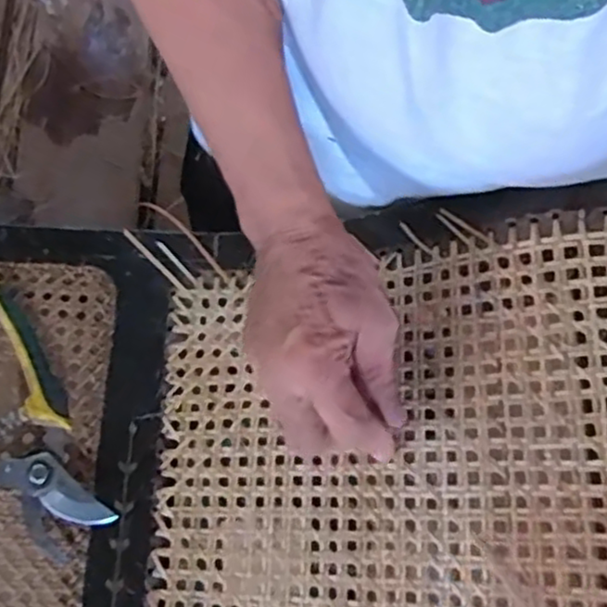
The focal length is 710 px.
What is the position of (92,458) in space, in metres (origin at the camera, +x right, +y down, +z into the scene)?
(-0.144, 0.105, 0.473)

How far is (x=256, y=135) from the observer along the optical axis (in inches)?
14.95

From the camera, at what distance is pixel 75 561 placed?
1.484 ft

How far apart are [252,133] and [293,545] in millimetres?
245

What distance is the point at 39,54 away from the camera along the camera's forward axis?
139.1 centimetres

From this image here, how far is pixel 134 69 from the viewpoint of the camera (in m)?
1.392

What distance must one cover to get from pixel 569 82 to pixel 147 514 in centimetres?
35.8

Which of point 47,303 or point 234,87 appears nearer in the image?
point 234,87

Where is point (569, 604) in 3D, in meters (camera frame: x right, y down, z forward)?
(0.135, 0.153, 0.365)

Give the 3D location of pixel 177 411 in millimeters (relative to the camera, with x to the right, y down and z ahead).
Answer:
(-87, 75, 483)

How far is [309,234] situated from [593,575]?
0.751ft

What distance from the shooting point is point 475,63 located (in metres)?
0.297

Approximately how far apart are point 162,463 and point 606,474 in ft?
0.895

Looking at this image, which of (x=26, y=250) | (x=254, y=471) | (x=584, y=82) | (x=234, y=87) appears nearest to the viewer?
(x=584, y=82)

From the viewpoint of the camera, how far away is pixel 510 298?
42.2 cm

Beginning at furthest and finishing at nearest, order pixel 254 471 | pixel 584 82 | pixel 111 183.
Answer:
1. pixel 111 183
2. pixel 254 471
3. pixel 584 82

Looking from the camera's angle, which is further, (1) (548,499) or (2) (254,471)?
(2) (254,471)

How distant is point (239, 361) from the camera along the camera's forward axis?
0.488 meters

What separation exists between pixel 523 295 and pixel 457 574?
6.36 inches

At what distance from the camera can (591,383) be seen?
39.1 centimetres

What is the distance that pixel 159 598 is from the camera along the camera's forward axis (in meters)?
0.447

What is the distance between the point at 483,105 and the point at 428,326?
16.3 centimetres

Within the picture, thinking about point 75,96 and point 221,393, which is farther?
point 75,96
